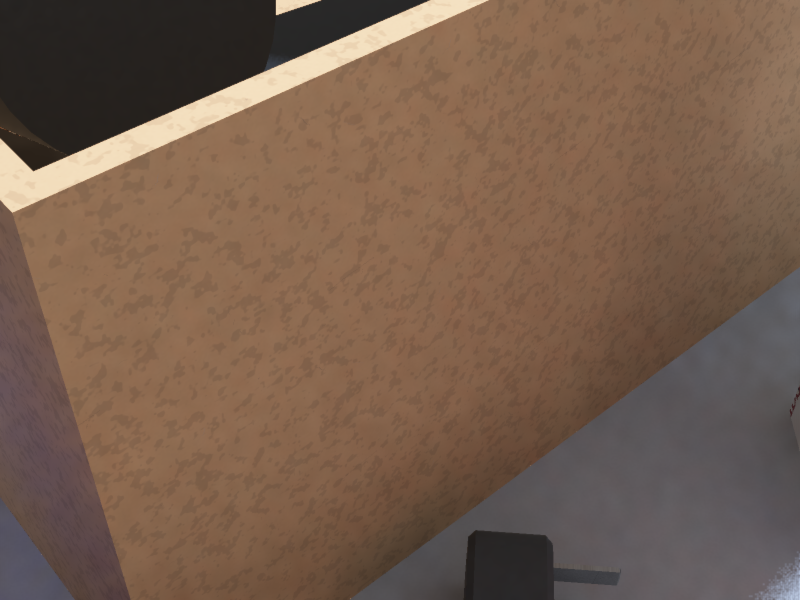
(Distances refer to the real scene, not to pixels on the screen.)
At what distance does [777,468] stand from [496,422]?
0.097 metres

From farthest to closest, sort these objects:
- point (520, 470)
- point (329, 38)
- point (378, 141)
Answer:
point (329, 38) → point (520, 470) → point (378, 141)

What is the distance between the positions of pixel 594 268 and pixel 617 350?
0.160 feet

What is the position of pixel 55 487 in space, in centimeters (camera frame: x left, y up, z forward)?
(7.7, -4.2, 24.8)

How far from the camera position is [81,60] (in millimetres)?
253

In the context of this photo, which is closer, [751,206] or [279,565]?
[279,565]

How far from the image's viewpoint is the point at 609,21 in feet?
0.792

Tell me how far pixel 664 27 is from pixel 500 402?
109mm

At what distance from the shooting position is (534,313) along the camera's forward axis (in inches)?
11.46

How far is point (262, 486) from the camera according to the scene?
0.249 metres

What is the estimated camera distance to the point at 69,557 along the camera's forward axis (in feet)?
0.919

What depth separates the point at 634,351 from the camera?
1.147ft

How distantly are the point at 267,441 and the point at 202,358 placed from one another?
3.7 centimetres

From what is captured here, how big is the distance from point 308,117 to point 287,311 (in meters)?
0.043

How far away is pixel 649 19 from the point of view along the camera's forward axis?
25.2cm

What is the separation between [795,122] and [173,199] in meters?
0.222

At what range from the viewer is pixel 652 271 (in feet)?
1.070

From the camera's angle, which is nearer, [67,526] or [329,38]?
[67,526]

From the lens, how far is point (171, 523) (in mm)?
234

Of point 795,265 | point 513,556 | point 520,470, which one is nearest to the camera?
point 513,556

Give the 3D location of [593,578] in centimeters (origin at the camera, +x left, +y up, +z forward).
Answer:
(-5.1, -7.4, 29.3)

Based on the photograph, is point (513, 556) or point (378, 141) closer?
point (378, 141)

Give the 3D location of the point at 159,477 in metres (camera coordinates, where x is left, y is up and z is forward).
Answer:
(0.048, -0.036, 0.222)
